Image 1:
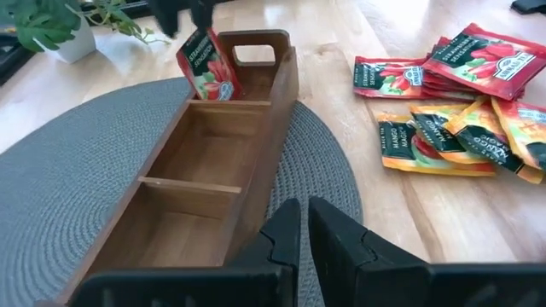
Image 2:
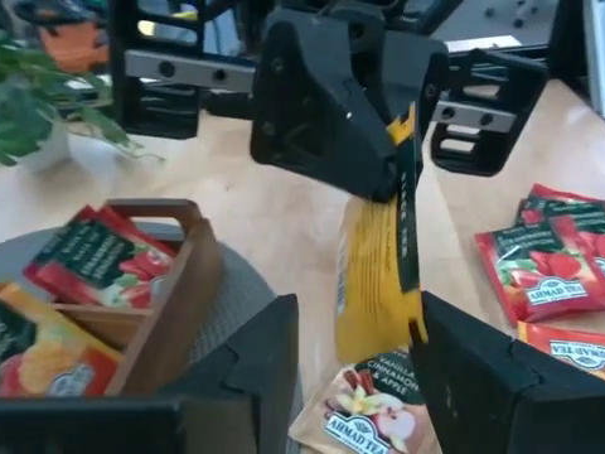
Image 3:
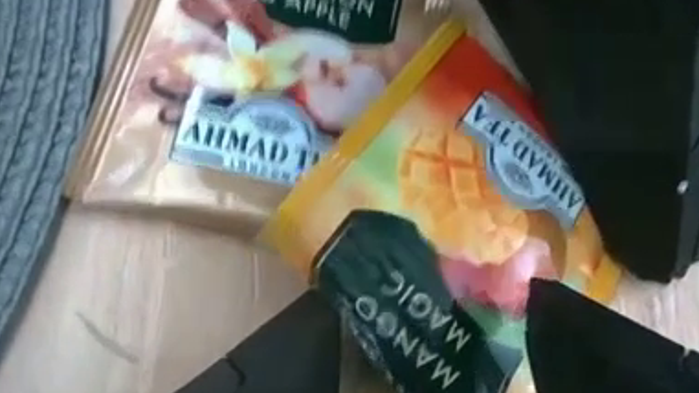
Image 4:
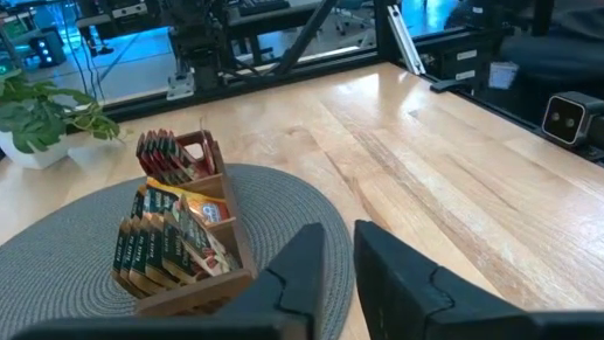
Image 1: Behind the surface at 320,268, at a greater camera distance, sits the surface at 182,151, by 12.5 cm.
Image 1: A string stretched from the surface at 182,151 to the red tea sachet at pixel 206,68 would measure 7.4 cm.
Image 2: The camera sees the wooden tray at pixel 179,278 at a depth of 24.4 cm.
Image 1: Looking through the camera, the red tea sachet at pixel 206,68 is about 23.2 cm away.
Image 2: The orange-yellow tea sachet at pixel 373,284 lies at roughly 10.9 cm from the camera.
